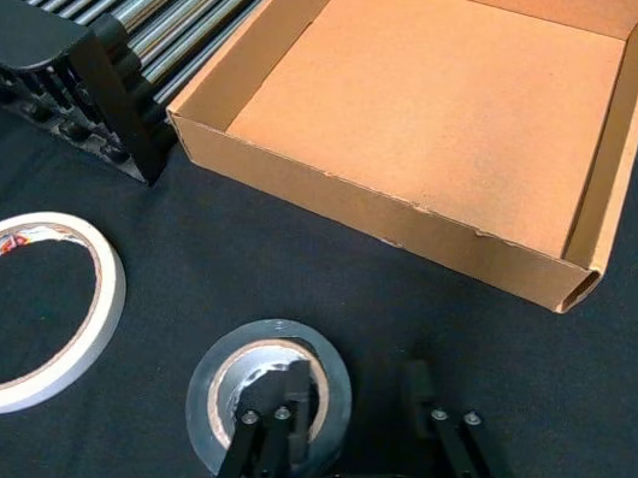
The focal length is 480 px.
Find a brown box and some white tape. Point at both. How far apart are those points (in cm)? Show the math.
Brown box: at (374, 199), depth ≈ 20.1 cm
White tape: at (28, 307), depth ≈ 21.7 cm
Offset in the image plane ≈ 16.6 cm
Depth offset = 21.7 − 20.1 = 1.6 cm
Total distance = √(offset in the image plane² + depth offset²) = √(16.6² + 1.6²) = 16.7 cm
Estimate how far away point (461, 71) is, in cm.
28.2
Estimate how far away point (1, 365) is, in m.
0.204
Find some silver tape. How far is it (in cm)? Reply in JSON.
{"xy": [212, 387], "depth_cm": 18.3}
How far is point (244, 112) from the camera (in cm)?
27.2
